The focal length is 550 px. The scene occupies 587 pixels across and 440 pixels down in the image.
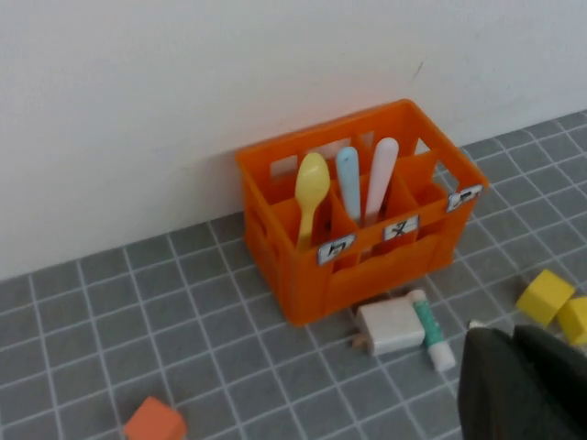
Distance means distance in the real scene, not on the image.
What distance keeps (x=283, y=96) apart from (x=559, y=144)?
16.91 inches

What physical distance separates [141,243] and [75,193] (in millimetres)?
107

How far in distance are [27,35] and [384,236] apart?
326 millimetres

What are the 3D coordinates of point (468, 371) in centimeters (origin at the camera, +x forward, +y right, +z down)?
(10.9, 3.5, 2.8)

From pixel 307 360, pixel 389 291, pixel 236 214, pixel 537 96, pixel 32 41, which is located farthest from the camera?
pixel 537 96

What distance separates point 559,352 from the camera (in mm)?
97

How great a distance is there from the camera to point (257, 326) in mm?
559

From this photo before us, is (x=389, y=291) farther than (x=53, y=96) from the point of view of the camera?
Yes

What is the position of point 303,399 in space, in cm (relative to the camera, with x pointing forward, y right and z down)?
(51.3, 1.2, 15.8)

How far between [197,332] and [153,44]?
0.896ft

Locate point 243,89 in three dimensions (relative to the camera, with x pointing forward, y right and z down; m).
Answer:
(0.520, -0.044, -0.130)

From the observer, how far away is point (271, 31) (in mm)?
485

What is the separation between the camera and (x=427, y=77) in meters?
0.60

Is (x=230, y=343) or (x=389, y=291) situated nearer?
(x=230, y=343)

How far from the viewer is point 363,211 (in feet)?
1.81

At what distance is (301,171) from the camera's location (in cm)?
50.2

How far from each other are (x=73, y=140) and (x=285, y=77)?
201 mm

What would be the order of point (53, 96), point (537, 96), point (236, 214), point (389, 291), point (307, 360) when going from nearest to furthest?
1. point (53, 96)
2. point (307, 360)
3. point (389, 291)
4. point (236, 214)
5. point (537, 96)

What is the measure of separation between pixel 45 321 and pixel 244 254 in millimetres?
211

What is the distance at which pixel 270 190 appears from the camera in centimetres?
58.4

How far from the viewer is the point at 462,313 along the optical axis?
589 mm

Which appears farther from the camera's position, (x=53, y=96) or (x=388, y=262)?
(x=388, y=262)

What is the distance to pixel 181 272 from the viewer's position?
1.958 feet
